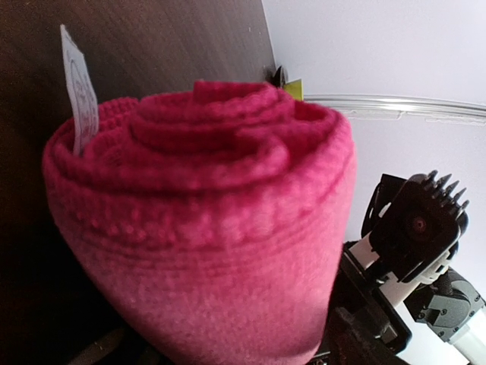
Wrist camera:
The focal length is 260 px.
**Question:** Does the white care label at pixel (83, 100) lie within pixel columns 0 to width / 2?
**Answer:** Yes.

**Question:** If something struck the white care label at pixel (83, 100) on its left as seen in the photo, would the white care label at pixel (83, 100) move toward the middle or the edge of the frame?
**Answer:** The middle.

